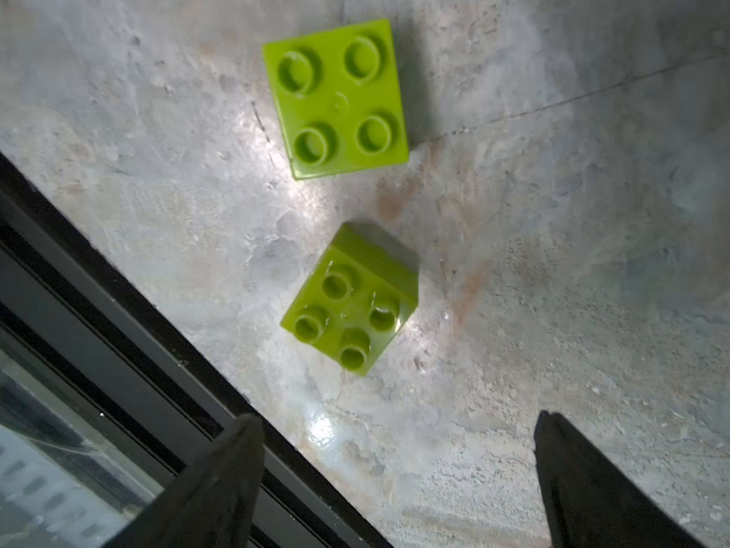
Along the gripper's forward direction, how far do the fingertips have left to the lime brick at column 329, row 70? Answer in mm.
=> Roughly 31 mm
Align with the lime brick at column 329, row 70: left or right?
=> Left
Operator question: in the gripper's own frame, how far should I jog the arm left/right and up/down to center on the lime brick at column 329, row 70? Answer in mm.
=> Left 16 mm; up 84 mm
